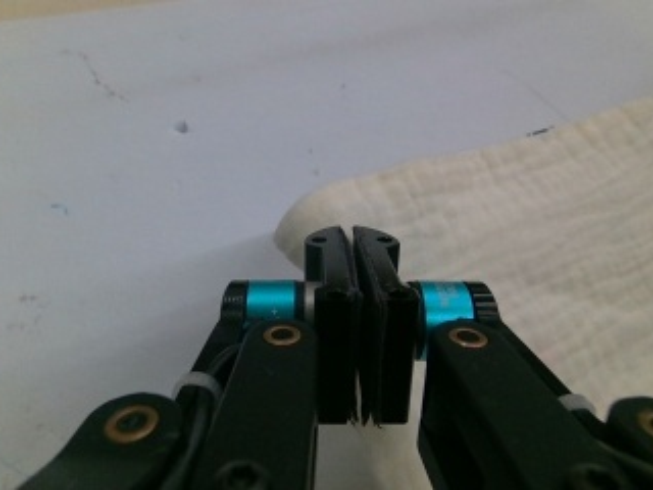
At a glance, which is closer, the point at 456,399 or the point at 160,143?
the point at 456,399

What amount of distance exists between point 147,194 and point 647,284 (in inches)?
7.90

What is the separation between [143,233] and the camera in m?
0.152

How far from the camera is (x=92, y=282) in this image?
0.138 m

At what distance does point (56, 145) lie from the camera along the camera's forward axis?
16.5 centimetres

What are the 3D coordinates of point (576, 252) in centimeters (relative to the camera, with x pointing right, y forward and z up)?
(10.1, 18.3, -0.3)

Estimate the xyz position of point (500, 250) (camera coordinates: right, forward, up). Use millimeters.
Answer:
(68, 176, -2)

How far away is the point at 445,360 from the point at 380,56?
0.216 metres

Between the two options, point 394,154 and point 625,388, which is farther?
point 394,154

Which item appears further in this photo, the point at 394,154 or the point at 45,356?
the point at 394,154

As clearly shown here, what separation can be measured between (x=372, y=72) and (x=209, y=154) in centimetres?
10.6

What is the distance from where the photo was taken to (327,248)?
10.1 cm

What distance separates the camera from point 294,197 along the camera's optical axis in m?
0.176

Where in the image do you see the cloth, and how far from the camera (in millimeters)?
(564, 205), 195 millimeters

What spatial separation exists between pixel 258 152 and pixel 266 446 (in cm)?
14.9

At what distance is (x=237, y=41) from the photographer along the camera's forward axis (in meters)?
0.226

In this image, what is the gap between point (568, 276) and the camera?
0.580 ft

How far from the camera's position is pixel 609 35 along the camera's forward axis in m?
0.323
